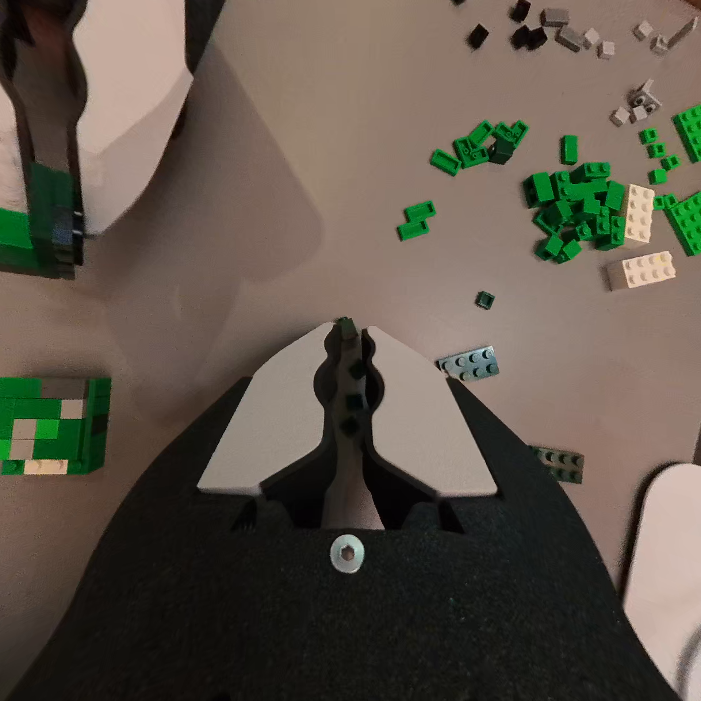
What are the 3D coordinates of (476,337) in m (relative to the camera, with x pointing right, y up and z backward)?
(0.070, 0.007, -0.163)

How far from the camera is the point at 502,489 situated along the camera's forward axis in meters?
0.063

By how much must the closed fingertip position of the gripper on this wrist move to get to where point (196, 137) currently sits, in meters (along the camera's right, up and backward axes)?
(-0.078, 0.097, -0.004)

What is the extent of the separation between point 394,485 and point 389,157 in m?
0.165

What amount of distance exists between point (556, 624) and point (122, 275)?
7.29 inches

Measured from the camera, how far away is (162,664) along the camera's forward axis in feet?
0.126

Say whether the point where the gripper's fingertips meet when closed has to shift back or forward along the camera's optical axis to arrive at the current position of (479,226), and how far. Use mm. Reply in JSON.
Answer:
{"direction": "forward", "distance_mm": 23}

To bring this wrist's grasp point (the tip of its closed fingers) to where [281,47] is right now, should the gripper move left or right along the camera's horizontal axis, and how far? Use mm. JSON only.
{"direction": "left", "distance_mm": 37}

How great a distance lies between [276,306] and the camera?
0.489 ft

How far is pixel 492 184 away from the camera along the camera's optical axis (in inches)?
6.62

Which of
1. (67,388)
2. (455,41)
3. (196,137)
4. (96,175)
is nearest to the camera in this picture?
(96,175)

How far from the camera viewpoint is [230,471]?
0.066 metres

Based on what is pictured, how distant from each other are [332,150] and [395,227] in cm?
5.3

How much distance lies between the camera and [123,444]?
137 mm

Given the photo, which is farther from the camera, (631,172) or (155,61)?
(631,172)

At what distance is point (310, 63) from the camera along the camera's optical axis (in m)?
0.157

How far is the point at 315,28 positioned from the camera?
15.8 cm

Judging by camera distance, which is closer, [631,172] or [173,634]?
[173,634]

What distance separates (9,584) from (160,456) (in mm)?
141

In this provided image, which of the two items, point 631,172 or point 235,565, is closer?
point 235,565

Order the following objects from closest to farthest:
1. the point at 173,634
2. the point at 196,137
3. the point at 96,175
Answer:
the point at 173,634, the point at 96,175, the point at 196,137

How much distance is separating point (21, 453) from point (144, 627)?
0.126 meters

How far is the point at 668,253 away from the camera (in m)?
0.168

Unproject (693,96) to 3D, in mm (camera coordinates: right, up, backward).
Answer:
(221, 164, -190)

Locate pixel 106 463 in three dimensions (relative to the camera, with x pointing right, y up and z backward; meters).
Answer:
(-0.112, -0.052, -0.135)

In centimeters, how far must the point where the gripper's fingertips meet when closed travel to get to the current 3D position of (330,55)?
15.1

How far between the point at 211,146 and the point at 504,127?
161 mm
